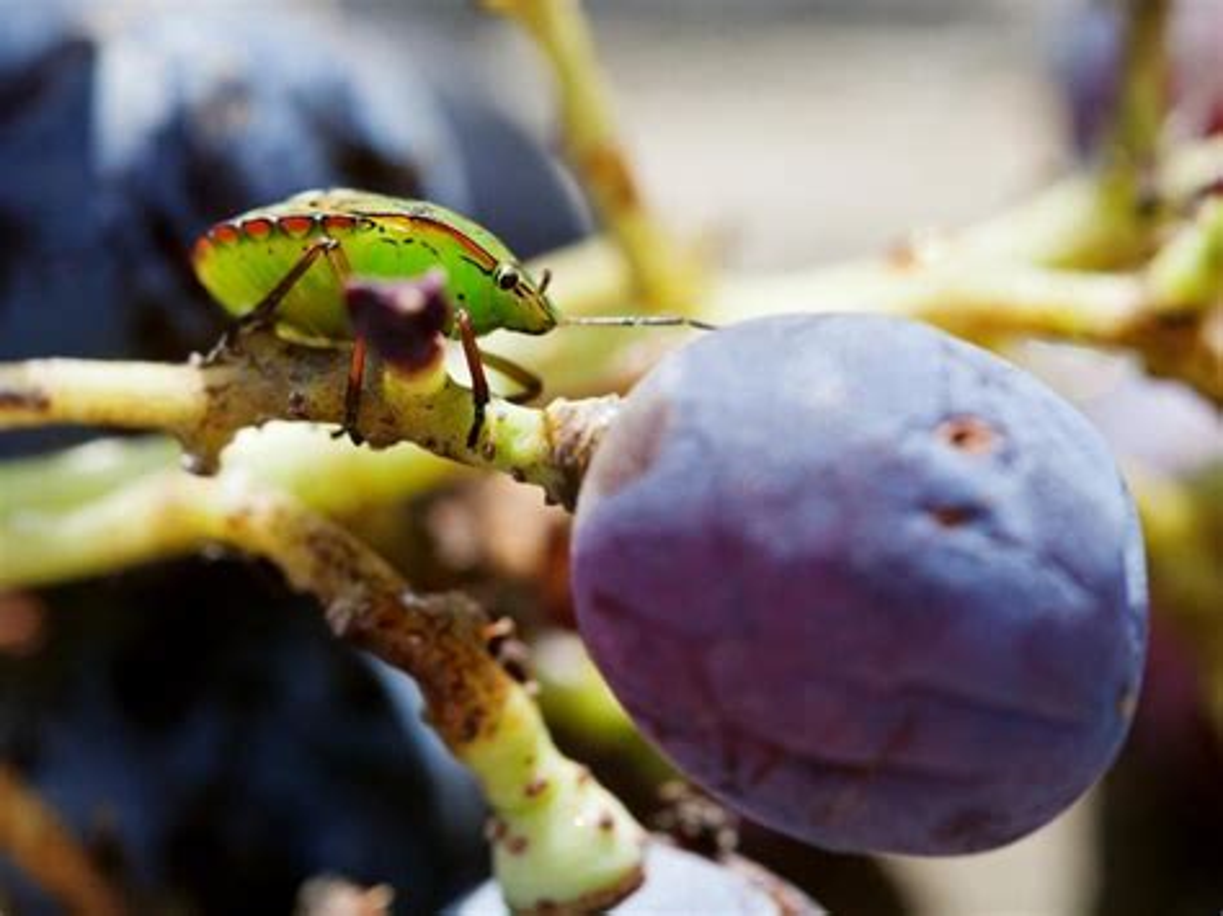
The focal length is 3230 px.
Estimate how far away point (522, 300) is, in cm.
10.6
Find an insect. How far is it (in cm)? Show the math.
Position in the image: (377, 246)
Endpoints: (197, 246), (697, 323)
Size in the image = √((697 − 197)² + (323 − 246)²) = 506 px
Real size ≈ 1.7 cm
Depth = focal length × real size ÷ size in the image = 3230 × 1.7 ÷ 506 = 10.9 cm
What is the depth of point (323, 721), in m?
0.15
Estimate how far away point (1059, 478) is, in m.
0.10
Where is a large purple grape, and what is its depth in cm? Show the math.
Position in the image: (863, 584)
Endpoints: (615, 424), (1121, 739)
Size in the image = √((1121 − 615)² + (739 − 424)²) = 596 px
Real size ≈ 1.8 cm
Depth = focal length × real size ÷ size in the image = 3230 × 1.8 ÷ 596 = 9.8 cm
